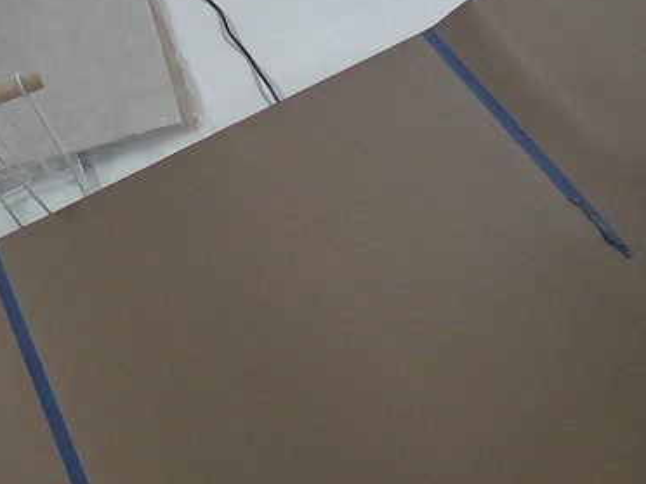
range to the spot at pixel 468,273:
58.2 centimetres
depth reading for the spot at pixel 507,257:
58.6 centimetres
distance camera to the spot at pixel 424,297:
57.5 centimetres
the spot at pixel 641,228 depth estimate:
59.1 centimetres
